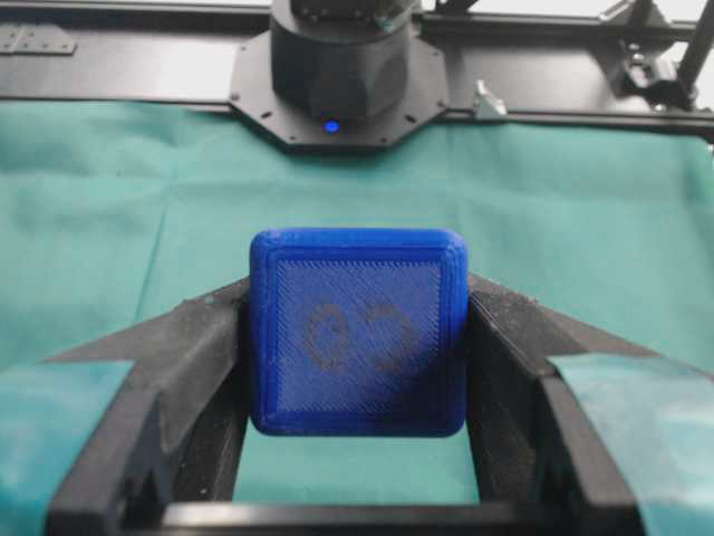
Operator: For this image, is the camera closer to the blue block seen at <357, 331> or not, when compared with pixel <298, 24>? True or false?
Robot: True.
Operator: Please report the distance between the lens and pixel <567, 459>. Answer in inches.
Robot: 3.6
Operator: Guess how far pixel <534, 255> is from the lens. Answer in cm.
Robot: 54.8
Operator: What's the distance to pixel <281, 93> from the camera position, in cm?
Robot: 62.6
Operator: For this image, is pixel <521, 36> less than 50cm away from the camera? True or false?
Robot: False.
